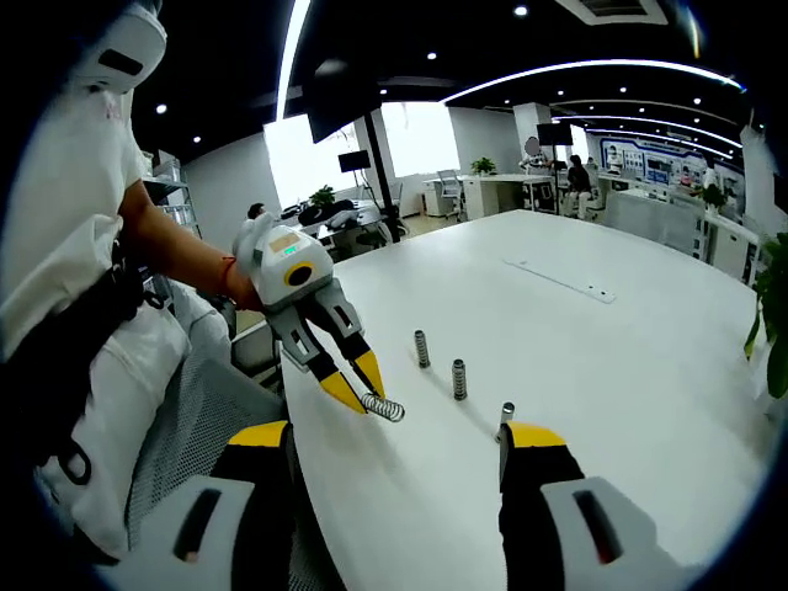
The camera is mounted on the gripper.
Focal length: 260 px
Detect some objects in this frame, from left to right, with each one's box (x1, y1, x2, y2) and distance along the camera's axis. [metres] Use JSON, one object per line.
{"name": "white desk", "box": [292, 201, 383, 240], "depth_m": 1.155}
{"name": "black monitor", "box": [303, 59, 382, 143], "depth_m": 0.782}
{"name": "green potted plant", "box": [310, 185, 335, 207], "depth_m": 2.945}
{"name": "black monitor", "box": [339, 150, 371, 172], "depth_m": 3.936}
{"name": "office chair", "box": [438, 170, 467, 223], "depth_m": 4.255}
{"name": "white desk", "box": [458, 174, 553, 220], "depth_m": 3.600}
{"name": "green potted plant", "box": [472, 158, 496, 176], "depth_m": 3.855}
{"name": "black monitor", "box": [537, 122, 573, 147], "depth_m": 2.543}
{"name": "office chair", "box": [584, 166, 607, 222], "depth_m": 3.566}

